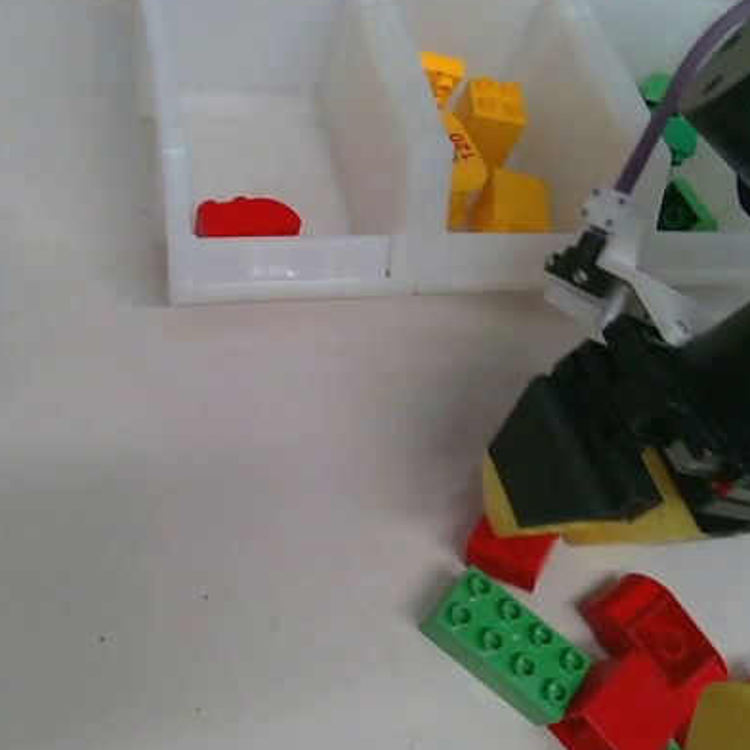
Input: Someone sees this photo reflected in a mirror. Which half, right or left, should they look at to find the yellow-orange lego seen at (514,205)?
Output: Left
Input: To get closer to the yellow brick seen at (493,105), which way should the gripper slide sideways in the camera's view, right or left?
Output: Right
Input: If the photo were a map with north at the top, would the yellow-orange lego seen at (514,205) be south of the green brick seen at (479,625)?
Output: No
